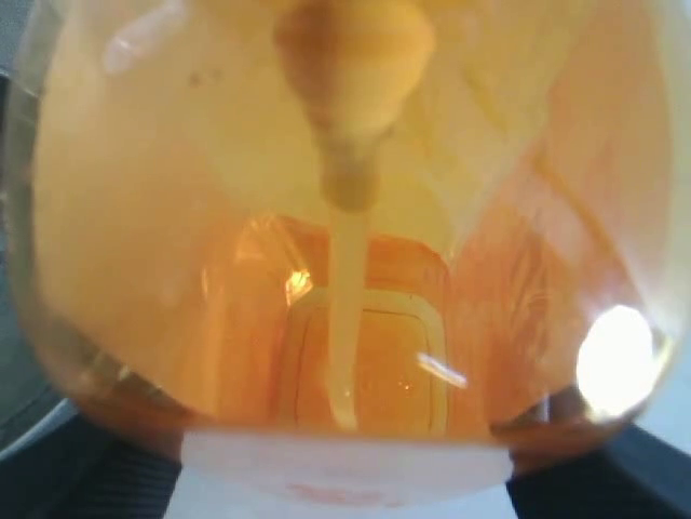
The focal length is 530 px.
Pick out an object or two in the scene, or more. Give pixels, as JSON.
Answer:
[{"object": "translucent bottle", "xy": [346, 216]}]

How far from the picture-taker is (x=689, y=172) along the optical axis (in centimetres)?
36.3

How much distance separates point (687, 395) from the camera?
1.084ft

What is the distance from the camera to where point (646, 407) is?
0.313 meters
